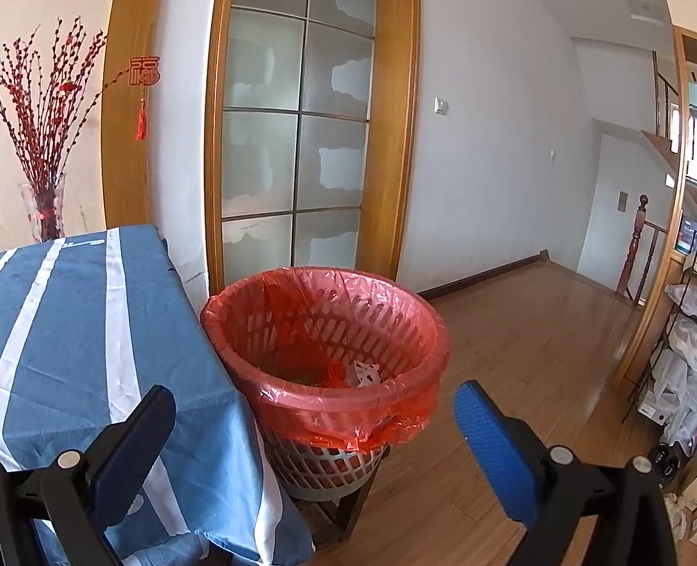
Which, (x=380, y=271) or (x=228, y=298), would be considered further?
(x=380, y=271)

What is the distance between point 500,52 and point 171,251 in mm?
2448

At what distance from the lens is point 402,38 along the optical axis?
4.516 ft

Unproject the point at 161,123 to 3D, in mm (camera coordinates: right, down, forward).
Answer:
(-595, -529, 885)

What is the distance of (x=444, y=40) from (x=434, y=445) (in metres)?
2.013

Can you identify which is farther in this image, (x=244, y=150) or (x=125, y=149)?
(x=244, y=150)

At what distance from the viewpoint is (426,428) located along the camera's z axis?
118.7 centimetres

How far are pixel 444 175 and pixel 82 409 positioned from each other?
1991 mm

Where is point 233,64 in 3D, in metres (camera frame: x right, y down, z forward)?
(-0.477, -0.962, 1.181)

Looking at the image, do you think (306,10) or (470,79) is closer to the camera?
(306,10)

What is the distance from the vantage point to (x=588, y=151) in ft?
12.224

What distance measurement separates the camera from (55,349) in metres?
0.233

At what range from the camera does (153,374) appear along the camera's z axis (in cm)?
24.1

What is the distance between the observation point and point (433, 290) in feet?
7.277

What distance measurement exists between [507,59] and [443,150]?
3.703 ft

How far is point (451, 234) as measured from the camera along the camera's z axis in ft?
6.924

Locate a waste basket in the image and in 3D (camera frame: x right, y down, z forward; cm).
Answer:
[325,349], at (-3.6, 10.9, 54.1)

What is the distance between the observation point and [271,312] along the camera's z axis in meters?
0.480

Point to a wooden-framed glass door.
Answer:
(300, 126)
